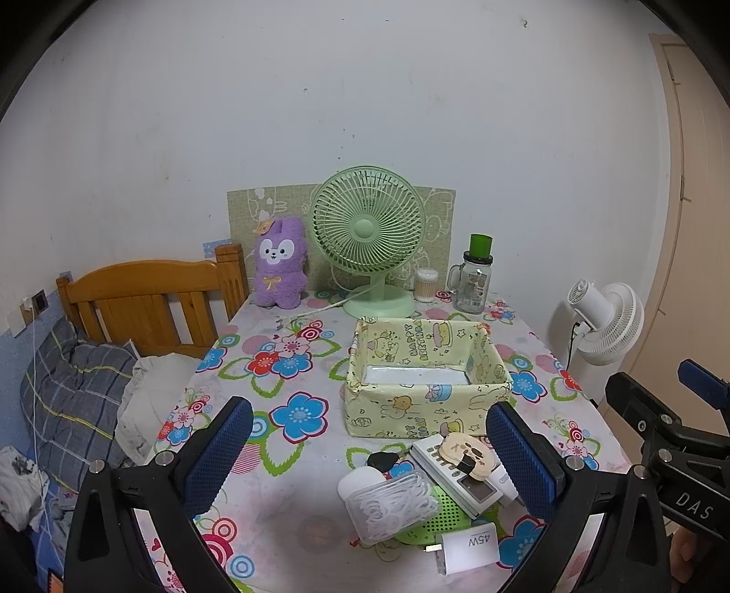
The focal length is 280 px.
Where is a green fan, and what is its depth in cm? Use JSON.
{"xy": [366, 221], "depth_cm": 47.4}
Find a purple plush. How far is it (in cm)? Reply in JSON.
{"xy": [279, 281], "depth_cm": 63.9}
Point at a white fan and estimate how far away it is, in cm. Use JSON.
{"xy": [609, 315], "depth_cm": 63.4}
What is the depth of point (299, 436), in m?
0.347
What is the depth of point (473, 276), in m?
0.623
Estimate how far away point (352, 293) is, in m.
0.697
